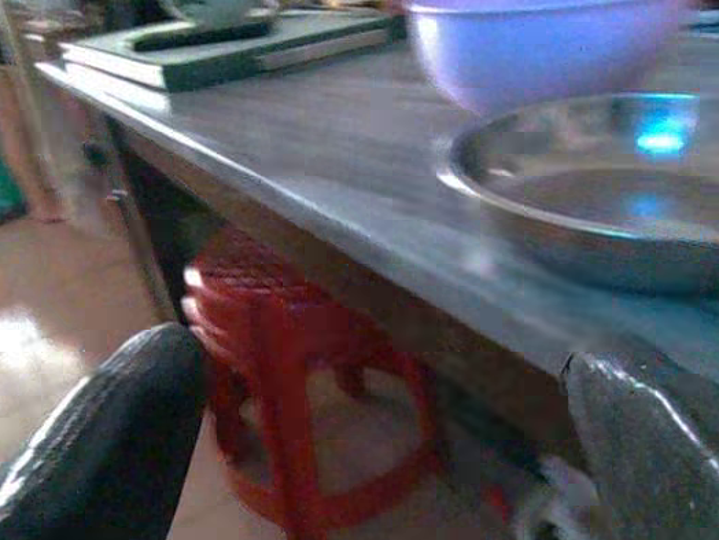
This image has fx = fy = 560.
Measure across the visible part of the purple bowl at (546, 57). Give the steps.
True size ~ 11.5 cm
Endpoints: (417, 57), (655, 57)
Apparent size = 655 - 417 = 238 px
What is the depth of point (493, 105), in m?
0.276
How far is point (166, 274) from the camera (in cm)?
87.8
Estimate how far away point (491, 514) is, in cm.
88.1
